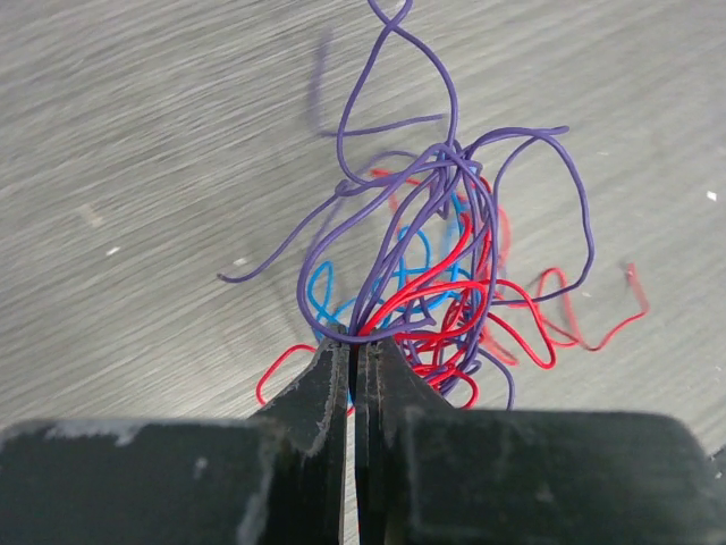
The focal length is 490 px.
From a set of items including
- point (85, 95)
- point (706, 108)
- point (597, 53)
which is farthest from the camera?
point (706, 108)

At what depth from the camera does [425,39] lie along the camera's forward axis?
247 millimetres

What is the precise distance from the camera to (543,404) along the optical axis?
0.31 m

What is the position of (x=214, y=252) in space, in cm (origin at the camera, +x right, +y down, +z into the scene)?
(-7.1, -0.9, 23.5)

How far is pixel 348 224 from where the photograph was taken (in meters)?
0.22

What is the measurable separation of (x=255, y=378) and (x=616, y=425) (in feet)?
0.76

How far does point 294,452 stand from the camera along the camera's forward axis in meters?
0.04

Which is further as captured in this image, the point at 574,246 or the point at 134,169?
the point at 574,246

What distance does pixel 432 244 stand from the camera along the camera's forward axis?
262 mm

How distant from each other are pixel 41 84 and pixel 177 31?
60mm

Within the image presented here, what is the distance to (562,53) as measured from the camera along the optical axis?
0.889 ft

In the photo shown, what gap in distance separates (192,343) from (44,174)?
9.7 cm

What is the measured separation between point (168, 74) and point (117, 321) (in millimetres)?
114

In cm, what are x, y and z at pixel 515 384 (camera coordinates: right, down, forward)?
(9.3, 6.8, 29.8)

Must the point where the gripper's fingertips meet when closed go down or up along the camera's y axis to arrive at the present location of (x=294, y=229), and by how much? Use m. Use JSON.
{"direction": "up", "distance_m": 0.040}

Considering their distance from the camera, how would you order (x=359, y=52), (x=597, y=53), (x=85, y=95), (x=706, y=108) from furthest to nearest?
(x=706, y=108), (x=597, y=53), (x=359, y=52), (x=85, y=95)

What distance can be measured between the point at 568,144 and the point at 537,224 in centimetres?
4.9

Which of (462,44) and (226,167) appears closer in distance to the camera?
(226,167)

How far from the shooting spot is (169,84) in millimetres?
217

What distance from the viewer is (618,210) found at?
30.0 cm

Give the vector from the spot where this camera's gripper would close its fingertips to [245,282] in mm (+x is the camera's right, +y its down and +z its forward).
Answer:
(-56, -14, 92)

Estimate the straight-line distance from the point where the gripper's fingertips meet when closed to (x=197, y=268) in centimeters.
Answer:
11.6

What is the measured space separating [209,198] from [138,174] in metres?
0.03

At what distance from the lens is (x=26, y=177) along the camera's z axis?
0.21 meters

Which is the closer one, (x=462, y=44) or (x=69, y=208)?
(x=69, y=208)

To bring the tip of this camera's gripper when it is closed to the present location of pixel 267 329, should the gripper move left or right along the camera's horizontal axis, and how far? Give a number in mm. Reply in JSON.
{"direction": "left", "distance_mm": 47}

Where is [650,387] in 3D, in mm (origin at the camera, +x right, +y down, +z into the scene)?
(198, 79, 333)
